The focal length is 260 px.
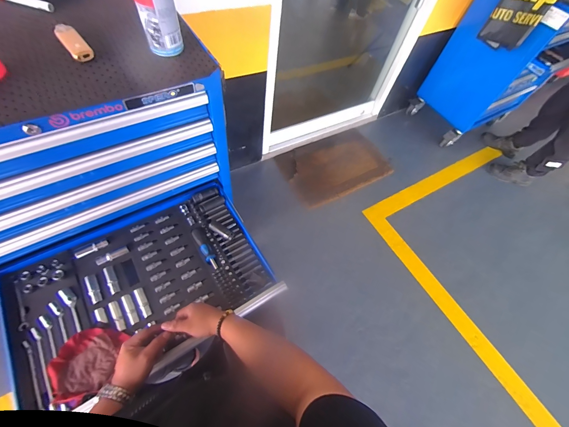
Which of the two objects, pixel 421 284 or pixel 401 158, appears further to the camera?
pixel 401 158

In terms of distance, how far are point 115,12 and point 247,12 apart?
0.488m

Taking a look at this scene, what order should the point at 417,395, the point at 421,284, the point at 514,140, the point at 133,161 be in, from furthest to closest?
the point at 514,140, the point at 421,284, the point at 417,395, the point at 133,161

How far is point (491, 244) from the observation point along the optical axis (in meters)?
1.460

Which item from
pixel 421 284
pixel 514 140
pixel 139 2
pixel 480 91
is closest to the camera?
pixel 139 2

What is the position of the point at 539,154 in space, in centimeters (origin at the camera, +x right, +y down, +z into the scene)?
(162.5, -38.0, 163.9)

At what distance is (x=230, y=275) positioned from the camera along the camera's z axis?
712 millimetres

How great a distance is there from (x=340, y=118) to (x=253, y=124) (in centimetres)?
69.5

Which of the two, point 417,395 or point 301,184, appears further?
point 301,184

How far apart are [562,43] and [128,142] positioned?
83.23 inches

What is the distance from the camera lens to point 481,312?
4.476 ft

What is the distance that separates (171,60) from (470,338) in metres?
1.682

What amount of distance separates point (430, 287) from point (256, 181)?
1161 millimetres

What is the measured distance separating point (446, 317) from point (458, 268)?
30.5 cm

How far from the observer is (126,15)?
57.5cm

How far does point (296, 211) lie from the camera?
1.479 metres

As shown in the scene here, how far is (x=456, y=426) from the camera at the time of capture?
1.100 meters

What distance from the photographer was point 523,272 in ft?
4.881

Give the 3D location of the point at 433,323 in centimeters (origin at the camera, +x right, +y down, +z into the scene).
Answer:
(73.4, 54.0, 126.2)

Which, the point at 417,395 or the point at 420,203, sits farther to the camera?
the point at 420,203

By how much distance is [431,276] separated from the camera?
1.479 metres

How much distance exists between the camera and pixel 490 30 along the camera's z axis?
1.309 metres

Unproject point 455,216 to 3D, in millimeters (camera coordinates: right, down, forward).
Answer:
(1038, 17, 1559)
